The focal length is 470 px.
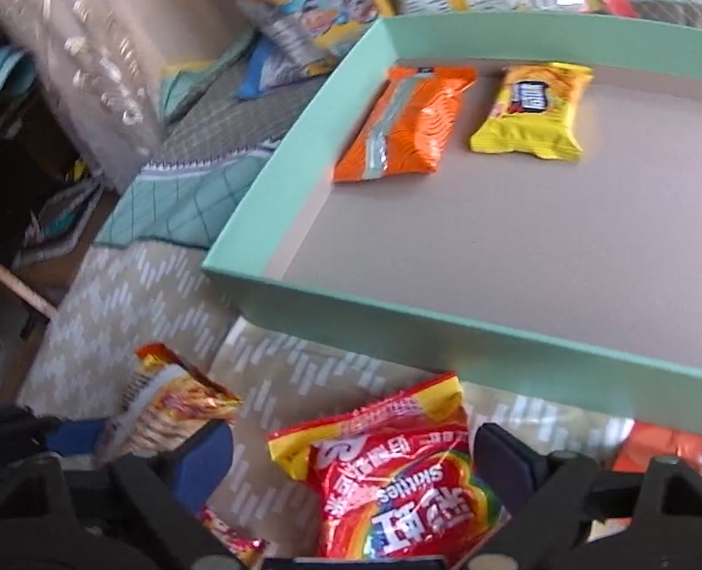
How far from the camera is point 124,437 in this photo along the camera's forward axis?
0.633ft

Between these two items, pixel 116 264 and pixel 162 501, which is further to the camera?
pixel 116 264

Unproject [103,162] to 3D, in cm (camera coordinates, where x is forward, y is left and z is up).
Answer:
(58.0, 34.3, 17.5)

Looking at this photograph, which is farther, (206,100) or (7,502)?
(206,100)

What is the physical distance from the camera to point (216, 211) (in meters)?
0.33

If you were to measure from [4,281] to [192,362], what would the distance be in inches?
25.77

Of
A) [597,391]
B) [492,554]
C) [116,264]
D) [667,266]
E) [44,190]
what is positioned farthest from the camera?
[44,190]

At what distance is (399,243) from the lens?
25.4cm

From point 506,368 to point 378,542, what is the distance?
80 mm

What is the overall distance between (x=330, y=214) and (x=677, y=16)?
35.2 cm

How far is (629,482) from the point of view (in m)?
0.07

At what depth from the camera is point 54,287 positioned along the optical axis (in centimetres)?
73.0

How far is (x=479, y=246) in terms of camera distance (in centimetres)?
23.4

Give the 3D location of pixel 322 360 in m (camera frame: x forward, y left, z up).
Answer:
(0.227, 0.014, -0.036)

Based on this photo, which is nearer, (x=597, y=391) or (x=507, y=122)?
(x=597, y=391)

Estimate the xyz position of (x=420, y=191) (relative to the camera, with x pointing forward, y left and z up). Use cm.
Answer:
(26.9, -4.0, 5.5)

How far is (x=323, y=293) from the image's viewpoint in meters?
0.18

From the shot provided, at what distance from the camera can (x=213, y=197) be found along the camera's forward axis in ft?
1.07

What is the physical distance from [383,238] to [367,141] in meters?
0.07

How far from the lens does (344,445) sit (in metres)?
0.16

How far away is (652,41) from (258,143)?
0.966 ft

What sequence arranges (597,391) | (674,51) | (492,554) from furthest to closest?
1. (674,51)
2. (597,391)
3. (492,554)

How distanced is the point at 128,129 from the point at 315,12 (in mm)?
310
